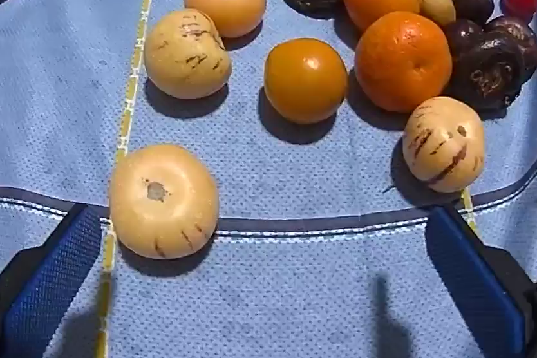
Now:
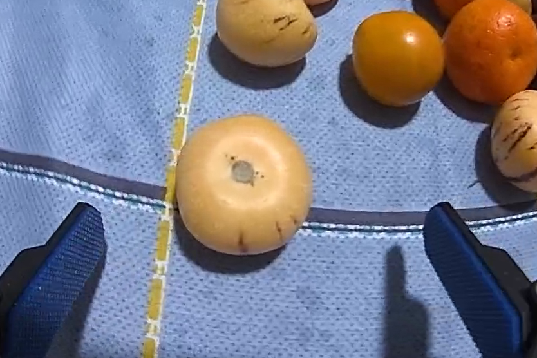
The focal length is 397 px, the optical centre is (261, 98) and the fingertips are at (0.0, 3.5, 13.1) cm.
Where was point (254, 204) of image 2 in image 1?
[164, 217]
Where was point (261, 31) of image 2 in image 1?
[177, 71]
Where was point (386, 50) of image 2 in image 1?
[288, 76]
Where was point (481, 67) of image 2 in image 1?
[387, 81]
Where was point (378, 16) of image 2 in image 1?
[283, 45]
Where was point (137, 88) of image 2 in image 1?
[86, 126]
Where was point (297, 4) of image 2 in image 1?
[206, 43]
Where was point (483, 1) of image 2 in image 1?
[386, 18]
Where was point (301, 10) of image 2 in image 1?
[210, 49]
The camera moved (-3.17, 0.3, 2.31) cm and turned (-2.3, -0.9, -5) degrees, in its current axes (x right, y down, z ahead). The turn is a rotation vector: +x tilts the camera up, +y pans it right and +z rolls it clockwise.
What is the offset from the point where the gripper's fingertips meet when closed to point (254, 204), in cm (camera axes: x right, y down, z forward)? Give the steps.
Same point in image 1: (164, 217)
Lens distortion: small
With the camera's turn undone = (164, 217) rotated by (2.3, 0.9, 5) degrees = (162, 191)
Parallax in x = 162 - 254 = -92 px
Pixels from centre = 162 - 261 = -99 px
Depth = (focal length * move right - pixels from centre * move ahead) / parallax = (397 * (-3.17) - (-99) * 2.31) / (-92) = (-1258.49 - (-228.69)) / (-92) = -1029.8 / (-92) = 11.2 cm
Right of the camera = (x - centre x) * depth / focal length = (254 - 261) * 11.2 / 397 = -0.2 cm
Down from the camera = (y - centre y) * depth / focal length = (204 - 98) * 11.2 / 397 = 3.0 cm
Offset = (right, down, depth) - fingertips = (-0.2, 3.0, 11.2) - (0.0, 3.5, 13.1) = (-0.2, -0.5, -1.9) cm
Would closing now pinch that exact spot? yes
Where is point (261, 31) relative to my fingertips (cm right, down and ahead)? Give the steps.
Same point in image 1: (177, 71)
Lens distortion: small
With the camera's turn undone = (177, 71) rotated by (2.3, 0.9, 5) degrees = (187, 48)
Parallax in x = 187 - 261 = -74 px
Pixels from centre = 187 - 261 = -74 px
Depth = (focal length * move right - pixels from centre * move ahead) / parallax = (397 * (-3.17) - (-74) * 2.31) / (-74) = (-1258.49 - (-170.94)) / (-74) = -1087.55 / (-74) = 14.7 cm
Right of the camera = (x - centre x) * depth / focal length = (261 - 261) * 14.7 / 397 = 0.0 cm
Down from the camera = (y - centre y) * depth / focal length = (31 - 98) * 14.7 / 397 = -2.5 cm
Offset = (right, down, depth) - fingertips = (0.0, -2.5, 14.7) - (0.0, 3.5, 13.1) = (0.0, -6.0, 1.6) cm
Would closing now pinch that exact spot? no
